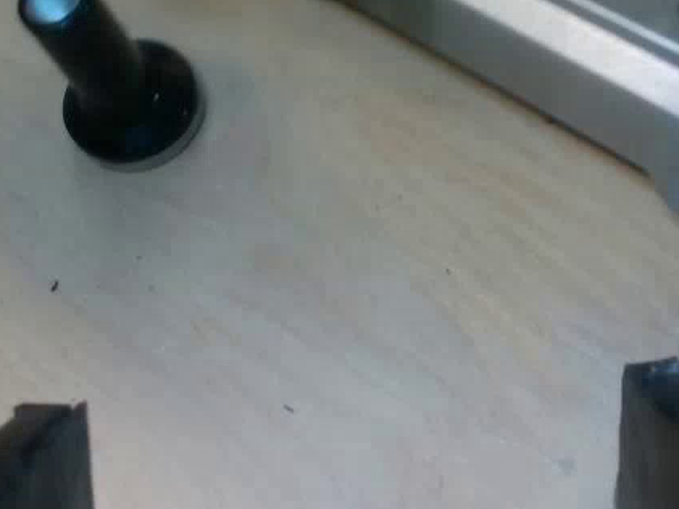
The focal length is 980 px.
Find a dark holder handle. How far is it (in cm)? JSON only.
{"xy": [134, 105], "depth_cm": 34.3}
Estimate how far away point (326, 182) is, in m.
0.337
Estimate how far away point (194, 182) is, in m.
0.347
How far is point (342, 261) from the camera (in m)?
0.324
